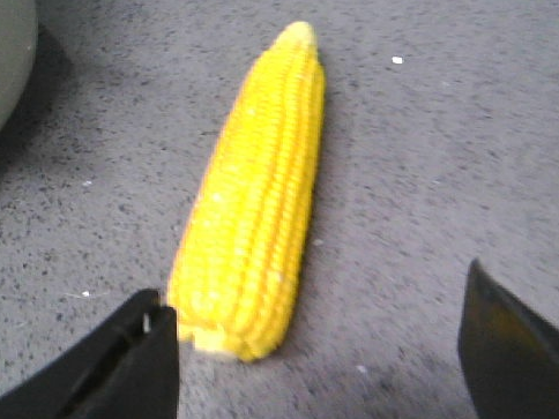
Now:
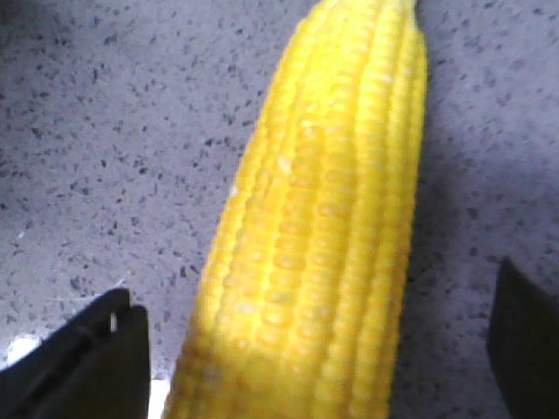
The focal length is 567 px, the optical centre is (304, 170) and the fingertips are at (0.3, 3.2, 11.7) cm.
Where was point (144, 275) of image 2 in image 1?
[165, 201]
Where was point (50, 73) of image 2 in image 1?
[108, 100]
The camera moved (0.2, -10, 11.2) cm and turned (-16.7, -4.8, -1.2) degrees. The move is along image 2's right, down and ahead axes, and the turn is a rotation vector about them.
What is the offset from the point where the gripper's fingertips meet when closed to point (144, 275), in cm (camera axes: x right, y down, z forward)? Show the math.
In image 1: (165, 201)
Lens distortion: small
Corrected for the turn = (165, 201) rotated by (16.7, 4.8, 1.2) degrees = (213, 31)
Disparity in y = 31 - 275 = -244 px
Pixels from centre = 31 - 170 = -139 px
Depth = (focal length * move down - pixels from centre * move ahead) / disparity = (567 * (-10) - (-139) * 11.2) / (-244) = (-5670 - (-1556.8)) / (-244) = -4113.2 / (-244) = 16.9 cm
Right of the camera = (x - centre x) * depth / focal length = (144 - 304) * 16.9 / 567 = -4.8 cm
Down from the camera = (y - centre y) * depth / focal length = (275 - 170) * 16.9 / 567 = 3.1 cm
Offset = (right, down, depth) - fingertips = (-4.8, 3.1, 16.9) - (0.3, 3.2, 11.7) = (-5.1, -0.1, 5.2) cm
Between the fingers? no
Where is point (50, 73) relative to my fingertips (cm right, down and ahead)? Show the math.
In image 1: (108, 100)
Lens distortion: small
Corrected for the turn = (108, 100) rotated by (16.7, 4.8, 1.2) degrees = (150, -79)
Disparity in y = -79 - 73 = -152 px
Pixels from centre = -79 - 170 = -249 px
Depth = (focal length * move down - pixels from centre * move ahead) / disparity = (567 * (-10) - (-249) * 11.2) / (-152) = (-5670 - (-2788.8)) / (-152) = -2881.2 / (-152) = 19.0 cm
Right of the camera = (x - centre x) * depth / focal length = (50 - 304) * 19.0 / 567 = -8.5 cm
Down from the camera = (y - centre y) * depth / focal length = (73 - 170) * 19.0 / 567 = -3.3 cm
Offset = (right, down, depth) - fingertips = (-8.5, -3.3, 19.0) - (0.3, 3.2, 11.7) = (-8.8, -6.5, 7.3) cm
Between the fingers? no
